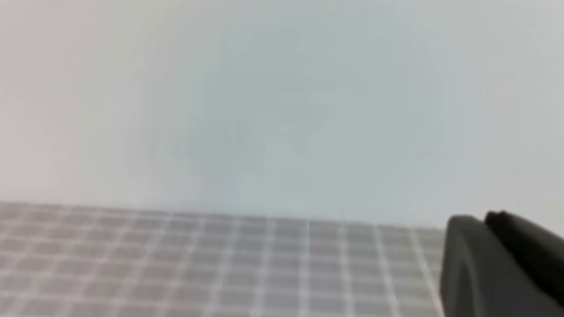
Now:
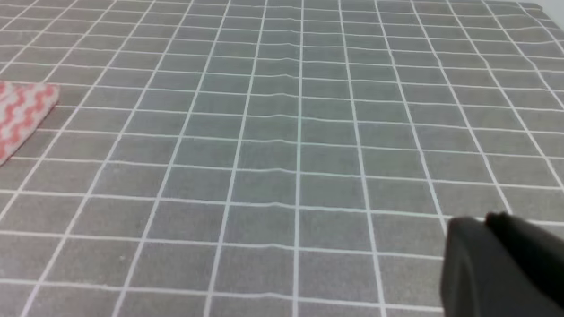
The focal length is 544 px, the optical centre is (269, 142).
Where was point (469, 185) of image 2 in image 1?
out of view
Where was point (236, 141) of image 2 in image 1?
out of view
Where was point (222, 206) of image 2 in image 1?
out of view
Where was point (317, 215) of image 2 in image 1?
out of view
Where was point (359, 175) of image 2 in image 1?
out of view
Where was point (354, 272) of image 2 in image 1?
out of view
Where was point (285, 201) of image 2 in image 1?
out of view
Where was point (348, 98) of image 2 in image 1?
out of view
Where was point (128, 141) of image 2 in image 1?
out of view
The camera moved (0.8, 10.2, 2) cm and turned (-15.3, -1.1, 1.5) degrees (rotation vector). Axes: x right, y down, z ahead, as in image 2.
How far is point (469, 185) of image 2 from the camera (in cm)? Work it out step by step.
In image 1: out of view, so can't triangulate
Depth by eye ≈ 36.0 cm
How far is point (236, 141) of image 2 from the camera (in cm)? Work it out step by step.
In image 1: out of view, so can't triangulate
Depth by eye ≈ 39.5 cm
